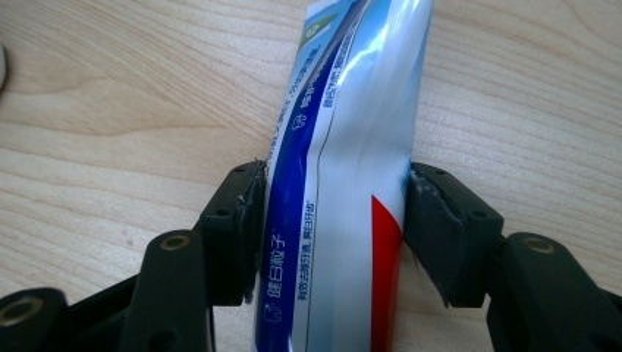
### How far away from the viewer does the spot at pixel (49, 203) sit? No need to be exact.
The spot at pixel (49, 203) sits about 12 centimetres away.

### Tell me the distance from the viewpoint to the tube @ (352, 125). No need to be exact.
It's 8 centimetres away.

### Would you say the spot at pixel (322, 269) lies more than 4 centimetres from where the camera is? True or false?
true

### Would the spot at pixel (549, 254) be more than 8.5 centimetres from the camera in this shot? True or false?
false

